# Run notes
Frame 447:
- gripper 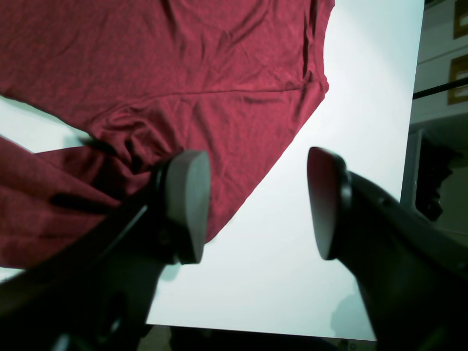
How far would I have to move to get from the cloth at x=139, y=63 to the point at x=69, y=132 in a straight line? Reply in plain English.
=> 8.1 centimeters
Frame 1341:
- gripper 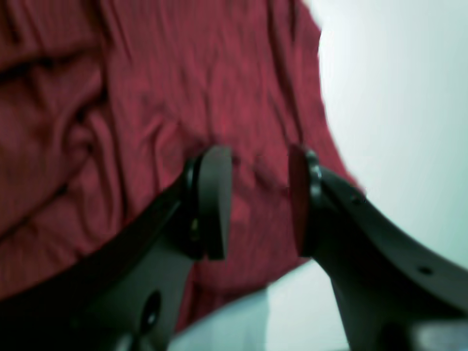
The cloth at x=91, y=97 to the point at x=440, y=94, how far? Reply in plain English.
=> I get 32.9 centimeters.
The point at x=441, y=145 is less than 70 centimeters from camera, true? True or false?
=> true
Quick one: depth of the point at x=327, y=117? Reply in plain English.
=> Around 22.2 centimeters.
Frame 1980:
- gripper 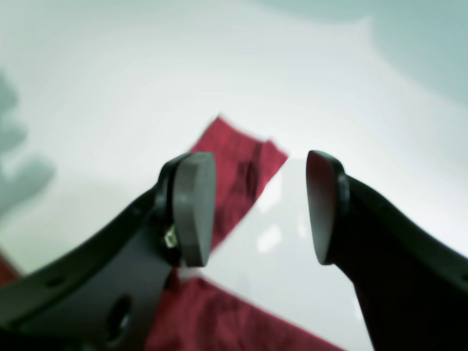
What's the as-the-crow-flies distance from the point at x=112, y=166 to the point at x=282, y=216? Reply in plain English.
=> Somewhere around 14.8 centimeters.
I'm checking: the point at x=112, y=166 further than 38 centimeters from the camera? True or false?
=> false
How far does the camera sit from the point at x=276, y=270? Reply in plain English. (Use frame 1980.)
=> Around 19.2 centimeters.
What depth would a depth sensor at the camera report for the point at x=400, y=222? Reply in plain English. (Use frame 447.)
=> 6.4 centimeters or so.
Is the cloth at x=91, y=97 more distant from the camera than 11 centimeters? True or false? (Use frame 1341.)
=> true
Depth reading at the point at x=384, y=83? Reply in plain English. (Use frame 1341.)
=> 24.4 centimeters or so.
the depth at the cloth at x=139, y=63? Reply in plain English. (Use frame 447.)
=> Somewhere near 23.8 centimeters.
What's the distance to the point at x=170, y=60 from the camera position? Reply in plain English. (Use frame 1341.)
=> Somewhere near 19.0 centimeters.
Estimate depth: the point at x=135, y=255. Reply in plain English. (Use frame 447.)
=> Depth: 7.7 centimeters.
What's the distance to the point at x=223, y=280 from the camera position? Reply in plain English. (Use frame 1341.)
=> Approximately 19.1 centimeters.
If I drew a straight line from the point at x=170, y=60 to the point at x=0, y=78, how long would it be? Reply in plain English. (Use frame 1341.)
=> Just about 9.6 centimeters.
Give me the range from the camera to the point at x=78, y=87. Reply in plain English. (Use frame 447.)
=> It's 21.3 centimeters away.
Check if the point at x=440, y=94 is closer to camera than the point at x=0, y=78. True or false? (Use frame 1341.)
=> false
